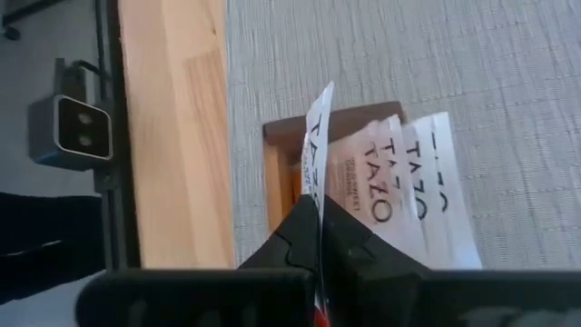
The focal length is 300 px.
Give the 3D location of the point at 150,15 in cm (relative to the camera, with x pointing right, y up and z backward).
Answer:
(-13.0, 13.6, -26.6)

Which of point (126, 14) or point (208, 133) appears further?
point (126, 14)

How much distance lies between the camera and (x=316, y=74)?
21.6 cm

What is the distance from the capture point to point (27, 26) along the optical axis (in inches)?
61.18

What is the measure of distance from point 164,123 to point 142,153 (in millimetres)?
31

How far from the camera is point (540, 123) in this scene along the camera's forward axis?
17.6 cm

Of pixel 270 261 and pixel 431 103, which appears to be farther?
pixel 431 103

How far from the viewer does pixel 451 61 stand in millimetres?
195

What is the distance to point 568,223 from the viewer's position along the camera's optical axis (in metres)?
0.16

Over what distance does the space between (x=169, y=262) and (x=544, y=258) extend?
240 mm

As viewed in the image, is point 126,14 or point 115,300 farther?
point 126,14

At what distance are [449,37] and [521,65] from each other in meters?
0.05

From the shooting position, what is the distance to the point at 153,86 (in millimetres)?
250

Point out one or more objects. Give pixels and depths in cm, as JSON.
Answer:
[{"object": "grey mat", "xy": [408, 54], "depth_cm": 20.3}, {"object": "white tea sachet", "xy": [316, 149], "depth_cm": 10.0}, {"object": "wooden tray", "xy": [273, 177], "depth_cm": 15.7}]

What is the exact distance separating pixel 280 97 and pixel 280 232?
0.525 ft

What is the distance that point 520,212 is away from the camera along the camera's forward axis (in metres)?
0.17

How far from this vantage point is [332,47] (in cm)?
21.7

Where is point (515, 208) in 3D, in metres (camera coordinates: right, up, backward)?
(0.132, -0.027, -0.171)
